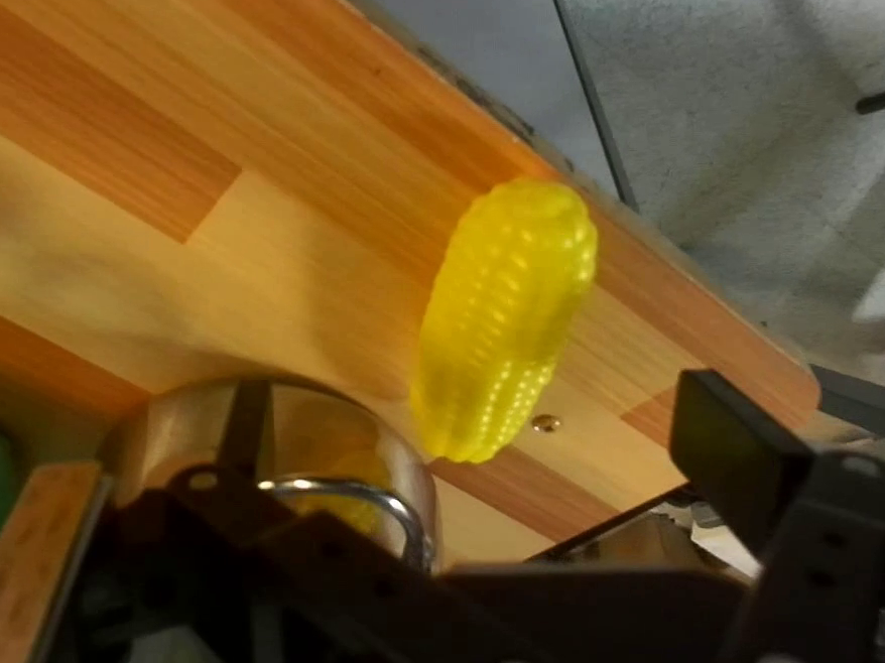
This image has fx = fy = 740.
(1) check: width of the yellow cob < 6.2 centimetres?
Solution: Yes.
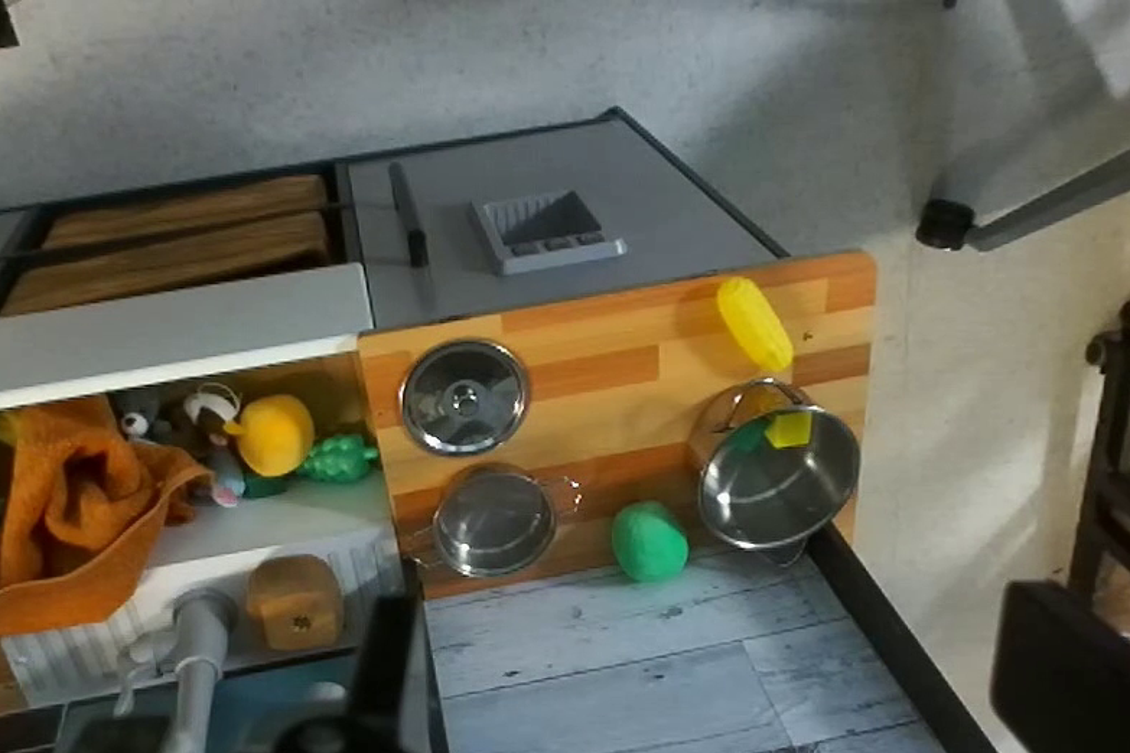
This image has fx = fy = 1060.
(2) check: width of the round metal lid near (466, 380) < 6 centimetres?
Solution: No.
